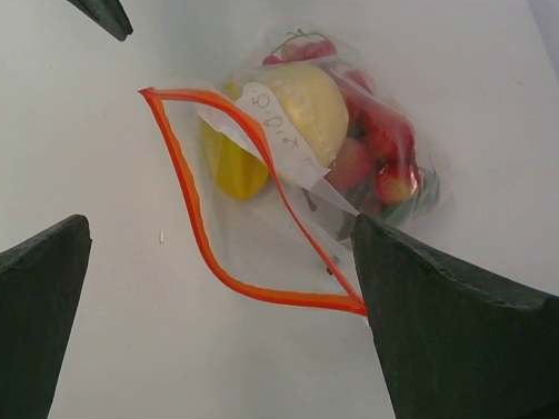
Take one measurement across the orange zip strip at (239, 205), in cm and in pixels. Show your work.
True span ≈ 16.0 cm
Endpoints: (172, 89), (298, 306)
Apparent span = √((298 - 172)² + (306 - 89)²) = 251 px
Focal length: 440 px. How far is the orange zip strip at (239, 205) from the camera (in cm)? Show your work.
Distance = focal length · true span / apparent span = 440 · 16.0 / 251 = 28.0 cm
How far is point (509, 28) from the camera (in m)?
0.550
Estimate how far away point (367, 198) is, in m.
0.339
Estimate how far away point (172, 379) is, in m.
0.321
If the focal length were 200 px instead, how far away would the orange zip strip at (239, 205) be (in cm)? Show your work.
Distance = focal length · true span / apparent span = 200 · 16.0 / 251 = 12.7 cm
